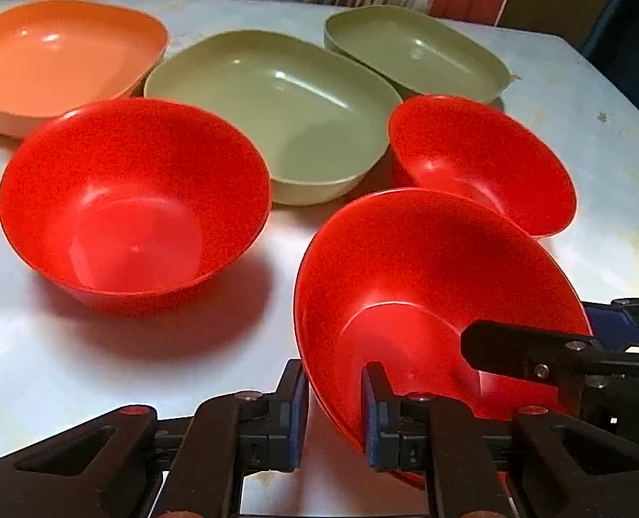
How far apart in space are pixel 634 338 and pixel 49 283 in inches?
9.91

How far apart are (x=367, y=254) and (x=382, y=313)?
27mm

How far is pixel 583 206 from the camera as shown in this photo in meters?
0.357

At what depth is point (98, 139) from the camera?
0.764 ft

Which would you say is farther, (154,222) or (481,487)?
(154,222)

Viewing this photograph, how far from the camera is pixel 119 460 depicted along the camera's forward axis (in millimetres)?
75

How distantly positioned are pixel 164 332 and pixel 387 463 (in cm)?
14.4

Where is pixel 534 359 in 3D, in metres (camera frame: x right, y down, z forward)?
(0.069, 0.033, 0.155)

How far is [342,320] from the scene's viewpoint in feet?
0.670

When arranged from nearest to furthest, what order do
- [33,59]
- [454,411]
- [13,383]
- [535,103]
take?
[454,411] → [13,383] → [33,59] → [535,103]

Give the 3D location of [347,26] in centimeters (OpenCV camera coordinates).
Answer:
(2.3, -19.7, 40.8)

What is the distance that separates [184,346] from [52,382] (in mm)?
61

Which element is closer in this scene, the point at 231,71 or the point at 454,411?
the point at 454,411

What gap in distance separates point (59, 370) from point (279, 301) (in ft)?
0.351

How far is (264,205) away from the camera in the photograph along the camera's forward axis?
21.6 cm

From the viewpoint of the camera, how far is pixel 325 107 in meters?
0.343

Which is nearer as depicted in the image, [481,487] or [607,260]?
[481,487]

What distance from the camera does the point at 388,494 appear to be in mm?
193

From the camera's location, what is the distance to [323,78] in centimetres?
35.1

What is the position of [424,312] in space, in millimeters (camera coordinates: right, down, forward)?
(45, 23, 217)

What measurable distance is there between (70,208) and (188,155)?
65mm

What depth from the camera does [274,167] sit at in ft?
0.981

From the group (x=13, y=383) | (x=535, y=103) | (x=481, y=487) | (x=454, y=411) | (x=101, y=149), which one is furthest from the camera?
(x=535, y=103)
